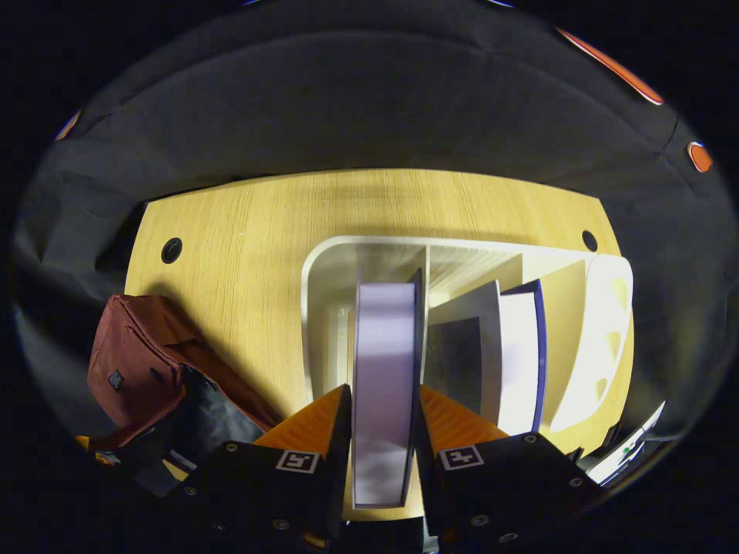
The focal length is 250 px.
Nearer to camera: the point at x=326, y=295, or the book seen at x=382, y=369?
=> book seen at x=382, y=369
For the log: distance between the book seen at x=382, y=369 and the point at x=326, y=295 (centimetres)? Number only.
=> 13.8
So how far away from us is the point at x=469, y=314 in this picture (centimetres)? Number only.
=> 14.0
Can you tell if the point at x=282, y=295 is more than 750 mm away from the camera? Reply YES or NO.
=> NO
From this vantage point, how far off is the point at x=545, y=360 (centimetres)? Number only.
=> 9.9
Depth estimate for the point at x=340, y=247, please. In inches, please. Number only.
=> 6.7
